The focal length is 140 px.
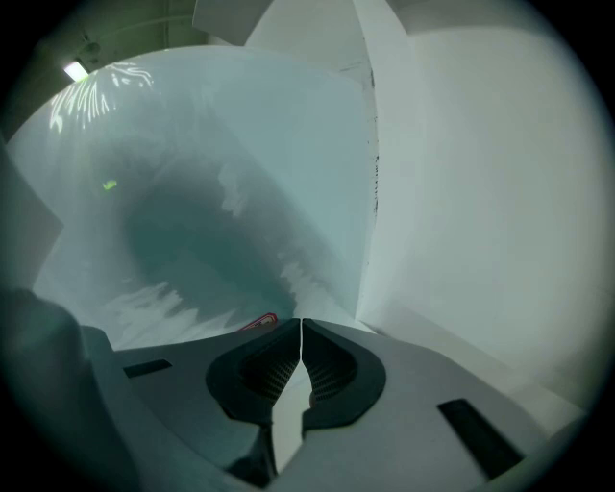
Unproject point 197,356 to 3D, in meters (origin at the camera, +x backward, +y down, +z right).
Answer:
(-0.048, 0.050, -0.050)

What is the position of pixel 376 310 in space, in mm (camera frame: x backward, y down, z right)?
(-224, 111, 122)

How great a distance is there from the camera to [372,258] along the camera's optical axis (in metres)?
0.200

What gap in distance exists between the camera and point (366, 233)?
0.185 m

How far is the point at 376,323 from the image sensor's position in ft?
0.760

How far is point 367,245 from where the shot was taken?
0.635 feet

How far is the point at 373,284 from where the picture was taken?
213 mm

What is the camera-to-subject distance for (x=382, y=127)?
0.127 meters

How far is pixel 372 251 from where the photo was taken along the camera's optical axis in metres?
0.197

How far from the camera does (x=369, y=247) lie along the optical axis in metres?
0.196

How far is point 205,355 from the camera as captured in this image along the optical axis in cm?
5.0
